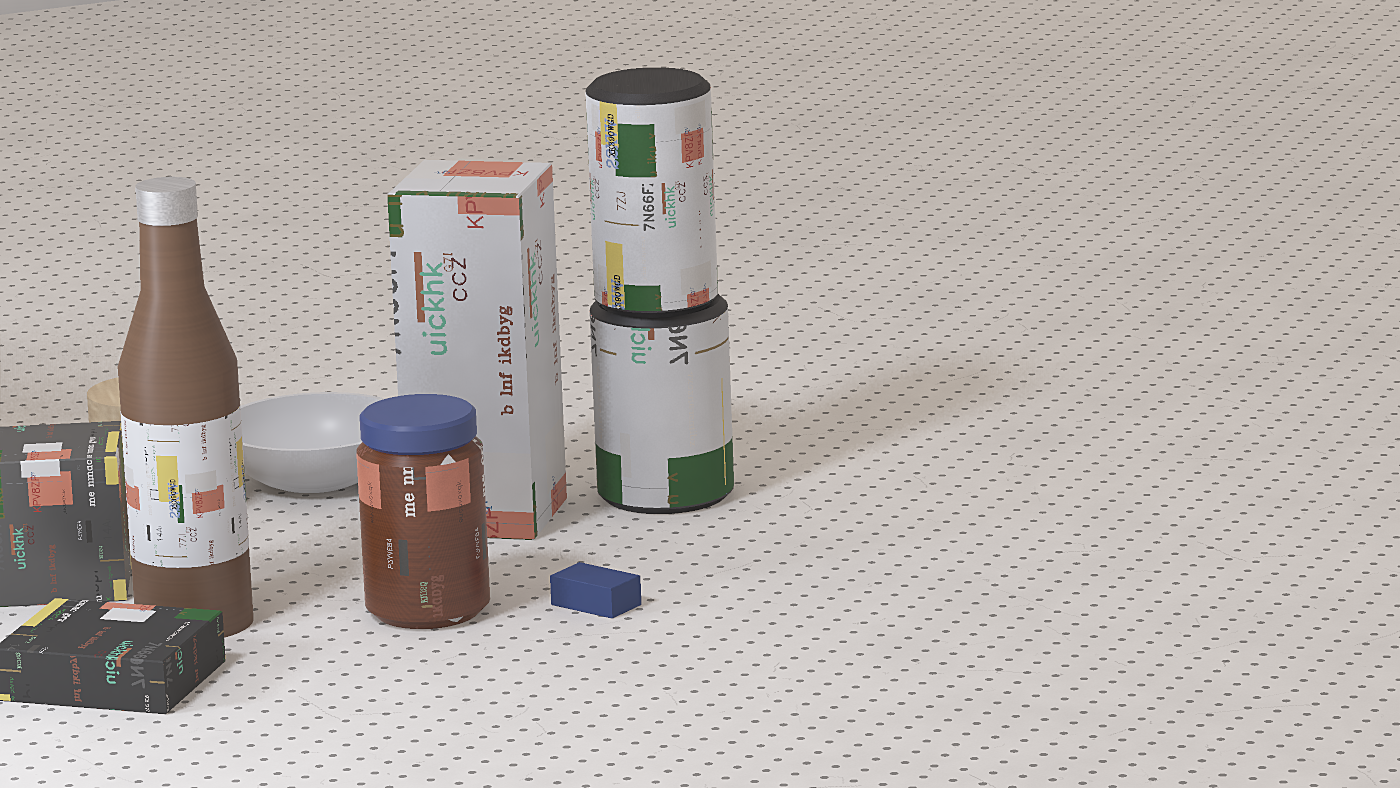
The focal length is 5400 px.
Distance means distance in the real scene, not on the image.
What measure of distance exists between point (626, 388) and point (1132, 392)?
1.140 feet

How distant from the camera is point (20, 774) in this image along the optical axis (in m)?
2.555

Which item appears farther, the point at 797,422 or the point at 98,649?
the point at 797,422

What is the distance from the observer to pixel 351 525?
289.1 cm

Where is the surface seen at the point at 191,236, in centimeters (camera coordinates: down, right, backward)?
(-7.8, -25.3, -268.2)

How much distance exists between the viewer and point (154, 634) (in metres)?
2.654

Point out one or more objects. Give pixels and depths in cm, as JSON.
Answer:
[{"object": "block", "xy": [595, 590], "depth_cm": 273.6}, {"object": "bowl", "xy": [304, 440], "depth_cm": 300.0}]

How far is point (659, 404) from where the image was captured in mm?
2868

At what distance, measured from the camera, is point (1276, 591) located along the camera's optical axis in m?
2.739

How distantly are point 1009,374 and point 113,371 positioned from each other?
20.78 inches

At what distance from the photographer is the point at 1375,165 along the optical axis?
3.523 meters

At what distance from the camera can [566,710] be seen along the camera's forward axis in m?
2.611

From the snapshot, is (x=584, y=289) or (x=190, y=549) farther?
(x=584, y=289)

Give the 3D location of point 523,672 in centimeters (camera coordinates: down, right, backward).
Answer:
(13.7, -8.7, -266.4)

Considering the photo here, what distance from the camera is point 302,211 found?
3.507 metres

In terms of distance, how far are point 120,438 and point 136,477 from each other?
0.095 meters

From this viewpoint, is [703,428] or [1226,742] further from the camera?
[703,428]

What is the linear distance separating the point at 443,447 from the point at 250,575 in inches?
5.00
